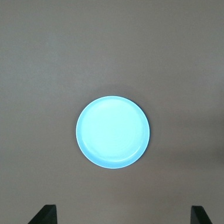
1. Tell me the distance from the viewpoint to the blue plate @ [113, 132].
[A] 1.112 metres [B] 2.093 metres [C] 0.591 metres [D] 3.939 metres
C
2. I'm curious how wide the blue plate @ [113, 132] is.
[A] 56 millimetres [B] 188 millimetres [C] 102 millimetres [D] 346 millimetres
B
